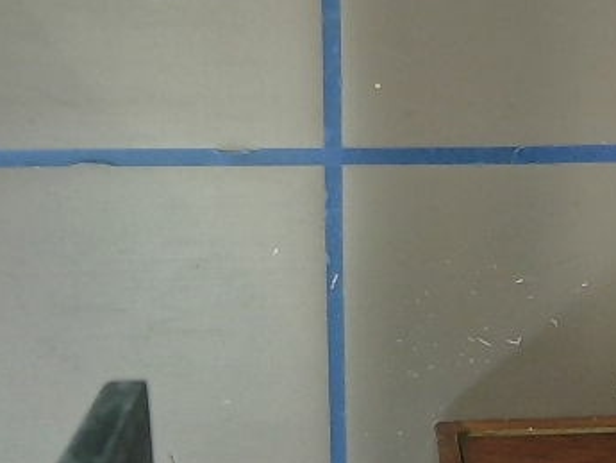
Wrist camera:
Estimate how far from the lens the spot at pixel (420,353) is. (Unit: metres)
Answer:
0.488 m
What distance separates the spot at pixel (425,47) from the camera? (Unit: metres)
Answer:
0.425 m
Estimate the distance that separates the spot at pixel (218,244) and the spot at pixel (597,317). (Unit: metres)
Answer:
0.219 m
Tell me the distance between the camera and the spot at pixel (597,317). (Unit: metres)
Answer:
0.473 m
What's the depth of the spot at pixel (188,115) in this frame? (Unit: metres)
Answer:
0.446 m
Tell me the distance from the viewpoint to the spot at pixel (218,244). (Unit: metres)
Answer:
0.471 m
